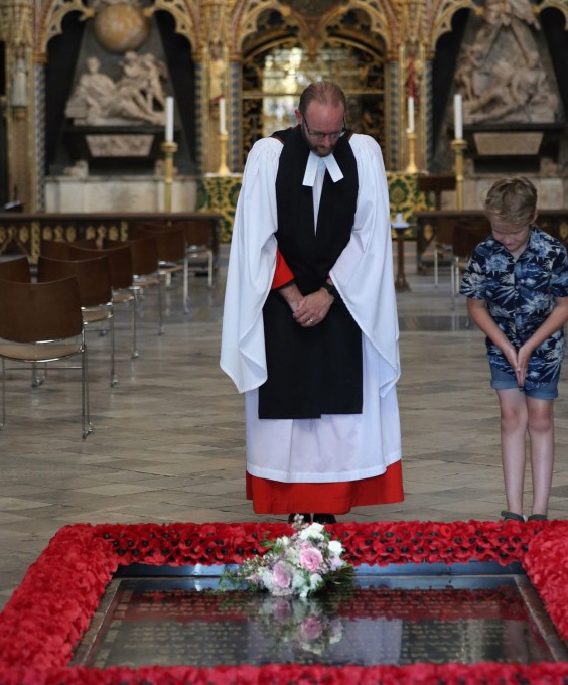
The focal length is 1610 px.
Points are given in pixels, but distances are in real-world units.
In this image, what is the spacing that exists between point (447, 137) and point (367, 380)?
2080 cm

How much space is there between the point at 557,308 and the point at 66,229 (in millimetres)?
14923

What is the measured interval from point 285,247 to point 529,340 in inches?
40.1

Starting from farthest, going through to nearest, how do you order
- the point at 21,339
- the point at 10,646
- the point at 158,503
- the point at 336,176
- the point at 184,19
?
the point at 184,19, the point at 21,339, the point at 158,503, the point at 336,176, the point at 10,646

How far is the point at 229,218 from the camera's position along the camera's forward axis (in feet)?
81.4

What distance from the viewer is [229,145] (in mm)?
25649

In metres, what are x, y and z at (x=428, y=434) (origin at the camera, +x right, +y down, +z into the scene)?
(0.83, 0.53, 9.21)

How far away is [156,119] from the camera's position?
1024 inches

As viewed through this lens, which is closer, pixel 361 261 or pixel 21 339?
pixel 361 261

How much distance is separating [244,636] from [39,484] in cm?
313

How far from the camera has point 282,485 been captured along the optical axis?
246 inches

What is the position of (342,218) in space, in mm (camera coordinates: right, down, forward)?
(223, -472, 6092)

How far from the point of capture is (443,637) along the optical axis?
4.96 meters

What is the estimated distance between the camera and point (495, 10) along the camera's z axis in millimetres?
25885

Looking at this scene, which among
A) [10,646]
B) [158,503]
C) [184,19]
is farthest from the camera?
[184,19]

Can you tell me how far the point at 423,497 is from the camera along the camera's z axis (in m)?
7.34

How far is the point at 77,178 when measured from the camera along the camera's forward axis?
26.1 metres

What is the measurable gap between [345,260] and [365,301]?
177 mm

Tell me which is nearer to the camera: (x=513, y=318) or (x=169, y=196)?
(x=513, y=318)

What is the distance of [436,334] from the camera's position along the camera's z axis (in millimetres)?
14457

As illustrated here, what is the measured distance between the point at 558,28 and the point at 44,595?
2260cm

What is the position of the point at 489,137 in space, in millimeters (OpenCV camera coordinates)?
(3368, -3351, 26191)

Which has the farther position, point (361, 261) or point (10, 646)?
point (361, 261)
